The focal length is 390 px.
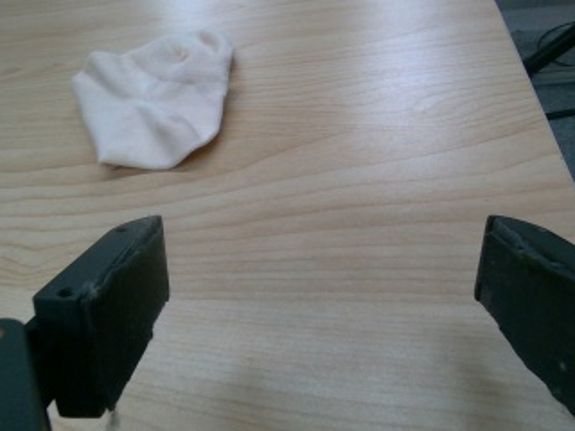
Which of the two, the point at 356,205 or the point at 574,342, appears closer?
the point at 574,342

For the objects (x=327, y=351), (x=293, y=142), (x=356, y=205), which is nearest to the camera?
(x=327, y=351)

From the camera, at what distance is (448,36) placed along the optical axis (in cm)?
21.7

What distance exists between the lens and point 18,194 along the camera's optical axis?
0.19 meters

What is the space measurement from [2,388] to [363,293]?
0.323 feet

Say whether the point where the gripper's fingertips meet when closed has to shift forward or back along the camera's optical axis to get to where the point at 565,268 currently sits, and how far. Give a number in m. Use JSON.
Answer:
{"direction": "back", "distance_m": 0.045}

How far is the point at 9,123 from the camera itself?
24.1cm

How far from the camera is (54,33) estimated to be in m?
0.33

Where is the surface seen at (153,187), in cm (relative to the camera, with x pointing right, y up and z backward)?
(-6.1, 1.3, -17.9)

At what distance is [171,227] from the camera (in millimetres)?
161

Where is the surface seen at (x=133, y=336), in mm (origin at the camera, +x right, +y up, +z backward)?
(-31, -24, -78)

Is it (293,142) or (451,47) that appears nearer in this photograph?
(293,142)

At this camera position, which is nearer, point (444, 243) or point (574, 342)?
point (574, 342)

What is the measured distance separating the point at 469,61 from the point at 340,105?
0.233 ft

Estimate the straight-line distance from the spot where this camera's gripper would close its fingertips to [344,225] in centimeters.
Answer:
3.6

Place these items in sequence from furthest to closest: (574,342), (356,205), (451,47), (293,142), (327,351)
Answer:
(451,47) → (293,142) → (356,205) → (327,351) → (574,342)

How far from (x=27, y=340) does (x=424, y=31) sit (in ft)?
0.79

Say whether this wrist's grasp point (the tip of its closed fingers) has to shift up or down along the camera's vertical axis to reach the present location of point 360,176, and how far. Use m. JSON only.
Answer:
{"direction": "up", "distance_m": 0.022}

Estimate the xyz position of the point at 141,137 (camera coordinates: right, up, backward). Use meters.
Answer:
(-0.072, 0.038, -0.192)

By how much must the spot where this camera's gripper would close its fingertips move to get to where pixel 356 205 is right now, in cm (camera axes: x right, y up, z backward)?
(1.7, 1.0, -3.8)

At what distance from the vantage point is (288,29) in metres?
0.26

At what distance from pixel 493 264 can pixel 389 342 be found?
0.04 metres

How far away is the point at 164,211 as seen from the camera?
16.7 centimetres

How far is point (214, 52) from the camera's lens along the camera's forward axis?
0.745ft

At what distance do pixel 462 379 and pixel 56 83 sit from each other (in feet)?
0.96

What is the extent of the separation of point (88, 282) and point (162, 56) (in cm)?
19.8

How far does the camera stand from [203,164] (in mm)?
183
